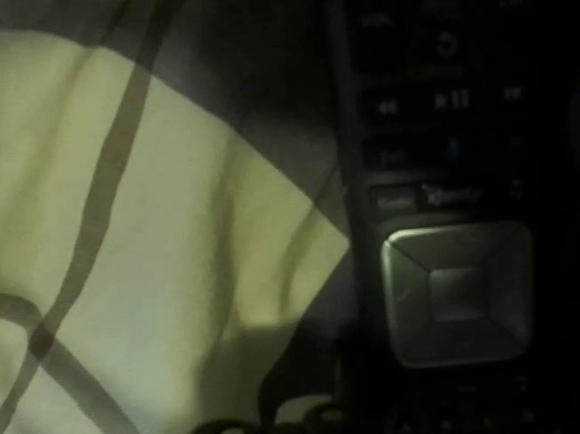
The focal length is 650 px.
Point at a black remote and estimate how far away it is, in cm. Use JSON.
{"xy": [434, 29], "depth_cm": 12.6}
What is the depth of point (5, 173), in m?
0.16
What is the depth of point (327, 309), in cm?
16.0
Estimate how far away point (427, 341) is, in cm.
14.8
